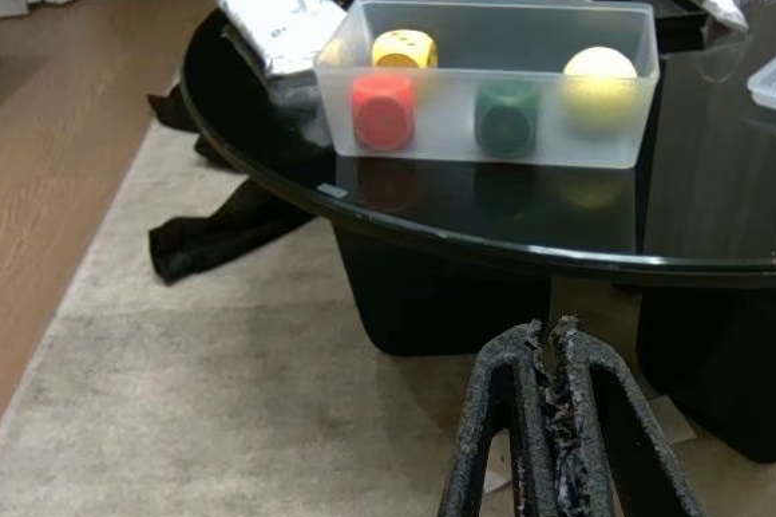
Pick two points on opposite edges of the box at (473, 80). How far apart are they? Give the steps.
Actual size ≈ 24.8 cm
Endpoints: (317, 74), (654, 87)
Size in pixels = √((654 - 317)² + (87 - 74)²) = 337 px
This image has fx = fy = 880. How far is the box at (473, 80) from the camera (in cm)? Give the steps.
Distance from the camera = focal length · actual size / size in pixels = 880 · 24.8 / 337 = 64.8 cm
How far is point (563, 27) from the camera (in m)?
0.757
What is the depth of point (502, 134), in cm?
67.0
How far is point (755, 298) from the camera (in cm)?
87.4
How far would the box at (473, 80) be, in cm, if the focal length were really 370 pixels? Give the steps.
Distance from the camera = focal length · actual size / size in pixels = 370 · 24.8 / 337 = 27.2 cm
